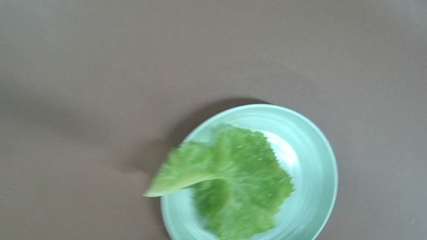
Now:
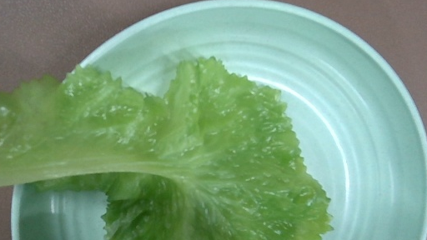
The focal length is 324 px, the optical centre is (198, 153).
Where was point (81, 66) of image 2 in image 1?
[184, 141]
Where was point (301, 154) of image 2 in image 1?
[276, 159]
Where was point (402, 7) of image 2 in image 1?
[317, 83]
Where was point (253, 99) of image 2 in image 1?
[252, 138]
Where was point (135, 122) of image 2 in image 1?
[207, 159]
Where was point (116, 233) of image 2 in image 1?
[200, 204]
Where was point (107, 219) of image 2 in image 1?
[196, 199]
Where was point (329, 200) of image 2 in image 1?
[290, 178]
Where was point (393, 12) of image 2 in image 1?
[313, 85]
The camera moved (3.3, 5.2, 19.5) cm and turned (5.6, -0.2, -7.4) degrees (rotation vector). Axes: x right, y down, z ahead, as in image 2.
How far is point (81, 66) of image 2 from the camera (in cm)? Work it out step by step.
Same point in image 1: (184, 141)
Lens distortion: small
Without the rotation = (184, 141) rotated by (-5.6, 0.2, 7.4) degrees = (185, 171)
Disparity in y = 171 - 66 = 105 px
Pixels from centre = 171 - 153 = 18 px
Depth = (focal length · move down - pixels from centre · move ahead) / disparity = (324 · 5.2 - 18 · 19.5) / 105 = (1684.8 - 351) / 105 = 1333.8 / 105 = 12.7 cm
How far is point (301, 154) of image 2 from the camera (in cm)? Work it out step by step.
Same point in image 1: (276, 159)
Lens distortion: small
Without the rotation = (276, 159) rotated by (-5.6, 0.2, 7.4) degrees = (274, 201)
Disparity in y = 201 - 154 = 47 px
Pixels from centre = 201 - 153 = 48 px
Depth = (focal length · move down - pixels from centre · move ahead) / disparity = (324 · 5.2 - 48 · 19.5) / 47 = (1684.8 - 936) / 47 = 748.8 / 47 = 15.9 cm
